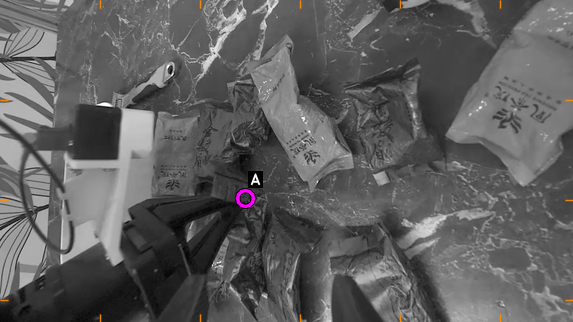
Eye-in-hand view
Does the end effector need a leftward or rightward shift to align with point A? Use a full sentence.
Compared with the jaws, point A is off to the left.
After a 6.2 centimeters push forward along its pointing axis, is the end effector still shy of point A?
Yes
